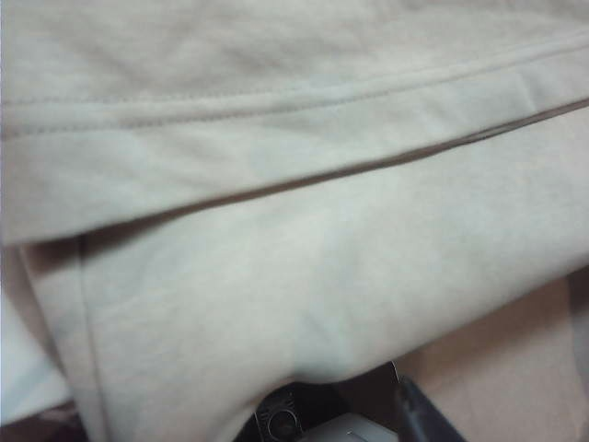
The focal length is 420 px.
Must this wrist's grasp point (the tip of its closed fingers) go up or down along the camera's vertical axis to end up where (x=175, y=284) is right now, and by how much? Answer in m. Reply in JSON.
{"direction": "up", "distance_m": 0.024}

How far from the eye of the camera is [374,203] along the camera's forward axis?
129 millimetres

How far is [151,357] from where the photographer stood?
0.288 ft

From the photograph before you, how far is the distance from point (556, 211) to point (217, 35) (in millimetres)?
129

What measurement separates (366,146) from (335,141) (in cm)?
1.1

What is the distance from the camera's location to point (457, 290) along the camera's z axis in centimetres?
12.8

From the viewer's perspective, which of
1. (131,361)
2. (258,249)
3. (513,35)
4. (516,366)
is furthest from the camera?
(516,366)

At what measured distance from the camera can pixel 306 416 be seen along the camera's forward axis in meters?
0.727

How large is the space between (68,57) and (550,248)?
15.0 cm

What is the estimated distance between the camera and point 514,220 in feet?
0.473

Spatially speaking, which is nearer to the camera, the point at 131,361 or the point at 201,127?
the point at 131,361

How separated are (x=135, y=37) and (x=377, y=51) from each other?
7.3 cm

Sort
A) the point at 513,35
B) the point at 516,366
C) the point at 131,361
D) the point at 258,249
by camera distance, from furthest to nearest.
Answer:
the point at 516,366 → the point at 513,35 → the point at 258,249 → the point at 131,361

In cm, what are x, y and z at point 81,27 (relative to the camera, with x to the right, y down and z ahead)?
(-4.7, -4.1, 8.9)

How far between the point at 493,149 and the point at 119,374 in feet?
0.437

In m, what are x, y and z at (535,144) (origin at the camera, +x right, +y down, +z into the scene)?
(0.085, -0.028, 0.153)

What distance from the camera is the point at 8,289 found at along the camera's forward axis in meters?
0.096

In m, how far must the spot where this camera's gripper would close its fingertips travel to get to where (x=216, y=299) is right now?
0.023

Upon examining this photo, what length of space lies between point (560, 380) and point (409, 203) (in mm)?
1170

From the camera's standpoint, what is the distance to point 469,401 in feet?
3.120

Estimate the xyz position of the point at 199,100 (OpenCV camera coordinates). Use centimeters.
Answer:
(-2.6, -3.1, 10.7)

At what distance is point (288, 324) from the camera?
102 millimetres

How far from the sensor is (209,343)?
9.2 cm

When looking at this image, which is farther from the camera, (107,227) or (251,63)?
(251,63)

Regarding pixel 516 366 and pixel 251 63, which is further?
pixel 516 366

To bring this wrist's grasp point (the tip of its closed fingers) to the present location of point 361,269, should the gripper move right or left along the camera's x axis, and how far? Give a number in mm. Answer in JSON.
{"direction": "right", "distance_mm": 26}

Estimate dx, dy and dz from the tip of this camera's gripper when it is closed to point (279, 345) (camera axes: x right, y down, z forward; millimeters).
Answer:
(4, -9, 4)
